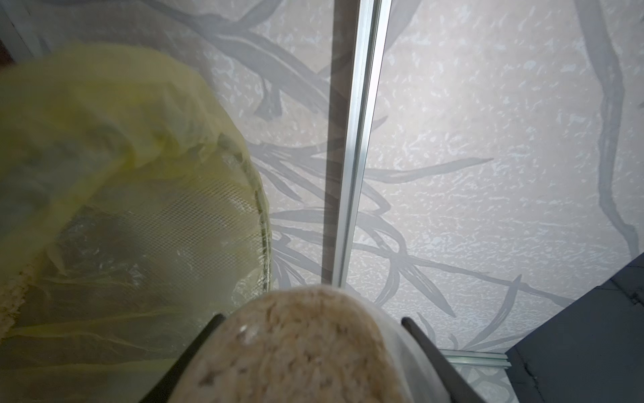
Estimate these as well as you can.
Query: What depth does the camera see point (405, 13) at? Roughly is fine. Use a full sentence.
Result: The camera sees point (405, 13) at a depth of 238 mm.
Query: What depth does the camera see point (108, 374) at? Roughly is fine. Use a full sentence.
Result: The camera sees point (108, 374) at a depth of 213 mm.
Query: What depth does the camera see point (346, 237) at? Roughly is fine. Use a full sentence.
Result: The camera sees point (346, 237) at a depth of 389 mm.
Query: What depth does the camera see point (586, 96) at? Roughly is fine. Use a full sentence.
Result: The camera sees point (586, 96) at a depth of 276 mm.
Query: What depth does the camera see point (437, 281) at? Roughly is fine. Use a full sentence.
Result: The camera sees point (437, 281) at a depth of 519 mm.
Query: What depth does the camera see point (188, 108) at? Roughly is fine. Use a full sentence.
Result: The camera sees point (188, 108) at a depth of 86 mm.
